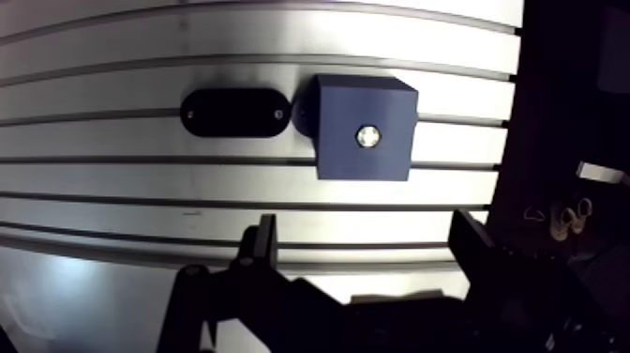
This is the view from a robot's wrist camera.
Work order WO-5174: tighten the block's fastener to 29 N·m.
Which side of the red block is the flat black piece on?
The block is blue; it's on the left.
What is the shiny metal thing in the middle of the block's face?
It looks like the head of a bolt or screw.
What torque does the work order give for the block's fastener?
The work order gives a torque of 29 N·m.
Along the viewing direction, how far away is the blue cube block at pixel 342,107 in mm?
259 mm
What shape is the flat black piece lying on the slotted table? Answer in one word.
Oval
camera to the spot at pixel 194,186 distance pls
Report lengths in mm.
364 mm
